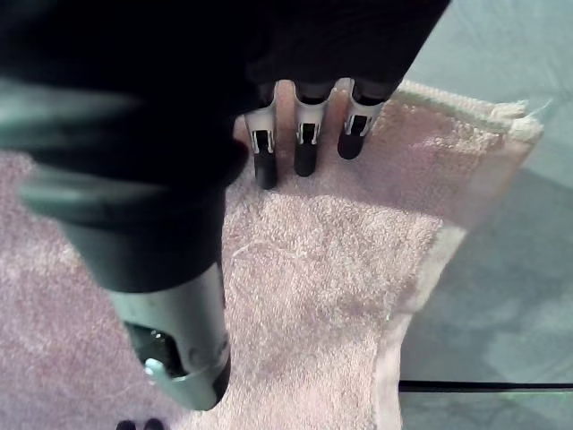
<question>Give me the depth of the spot at pixel column 304, row 198. Use a full sentence.</question>
<answer>The camera sees the spot at pixel column 304, row 198 at a depth of 195 mm.</answer>
<question>Looking at this photo, what's the depth of the spot at pixel column 444, row 400? Use a full sentence.</question>
<answer>Along the camera's viewing axis, the spot at pixel column 444, row 400 is 269 mm out.</answer>
<question>What's the depth to the spot at pixel column 87, row 397? Use a full sentence.</question>
<answer>From the look of it, the spot at pixel column 87, row 397 is 177 mm from the camera.</answer>
